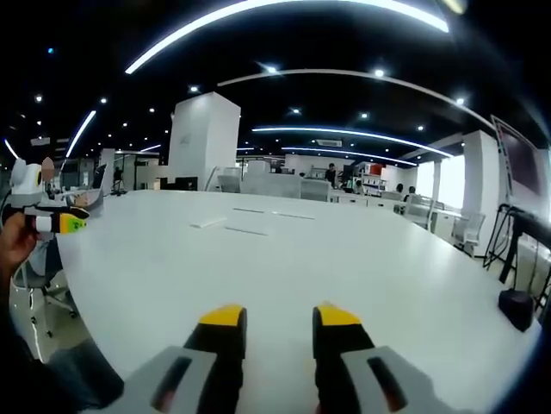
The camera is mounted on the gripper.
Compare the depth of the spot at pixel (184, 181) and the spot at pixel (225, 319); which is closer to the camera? Should be the spot at pixel (225, 319).
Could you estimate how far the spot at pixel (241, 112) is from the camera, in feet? About 13.9 ft from the camera.
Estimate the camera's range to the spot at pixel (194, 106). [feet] It's 8.6 ft away.
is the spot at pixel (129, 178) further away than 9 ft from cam Yes
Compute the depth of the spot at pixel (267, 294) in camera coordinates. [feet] 0.6 ft from the camera.
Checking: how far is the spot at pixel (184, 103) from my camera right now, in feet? That's 8.6 ft.
